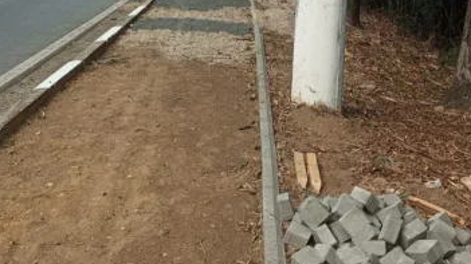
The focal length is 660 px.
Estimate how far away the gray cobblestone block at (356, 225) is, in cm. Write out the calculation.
Edge pixels: (344, 229), (365, 213)
Physical span ≈ 13.8 cm
Apparent span = √((365 − 344)² + (229 − 213)²) = 26 px
Depth = focal length × physical span ÷ apparent span = 660 × 13.8 ÷ 26 = 350.3 cm
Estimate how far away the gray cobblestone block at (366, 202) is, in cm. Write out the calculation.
Edge pixels: (354, 186), (378, 210)
Physical span ≈ 18.7 cm
Apparent span = √((378 − 354)² + (210 − 186)²) = 34 px
Depth = focal length × physical span ÷ apparent span = 660 × 18.7 ÷ 34 = 363.0 cm
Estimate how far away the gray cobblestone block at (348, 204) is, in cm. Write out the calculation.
Edge pixels: (331, 213), (359, 203)
Physical span ≈ 16.1 cm
Apparent span = √((359 − 331)² + (213 − 203)²) = 30 px
Depth = focal length × physical span ÷ apparent span = 660 × 16.1 ÷ 30 = 354.2 cm
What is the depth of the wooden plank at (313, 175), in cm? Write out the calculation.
Edge pixels: (311, 152), (317, 194)
Physical span ≈ 27.7 cm
Apparent span = √((317 − 311)² + (194 − 152)²) = 42 px
Depth = focal length × physical span ÷ apparent span = 660 × 27.7 ÷ 42 = 435.3 cm
